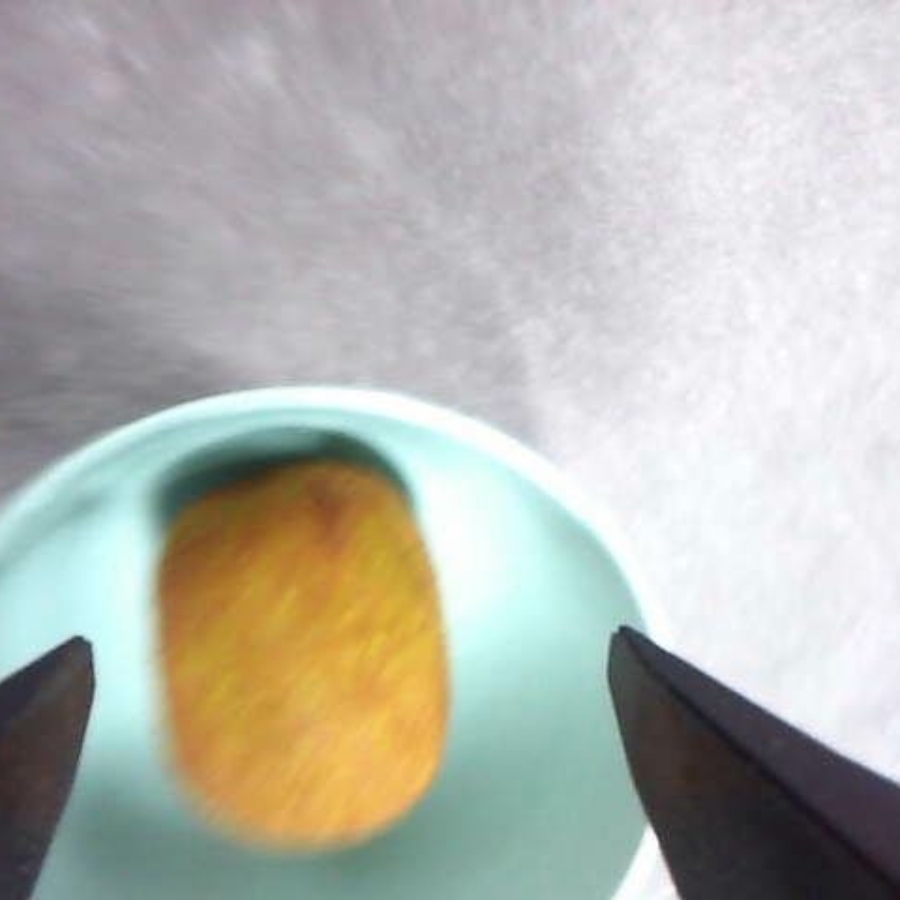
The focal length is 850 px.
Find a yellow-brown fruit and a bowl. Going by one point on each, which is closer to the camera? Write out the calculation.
Yellow-brown fruit: pixel (306, 647), depth ≈ 14.3 cm
Bowl: pixel (548, 752), depth ≈ 19.5 cm
Comparison: 14.3 < 19.5
Closer to the camera: yellow-brown fruit
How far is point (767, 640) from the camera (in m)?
0.20
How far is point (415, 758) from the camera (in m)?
0.15
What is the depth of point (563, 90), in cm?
17.4
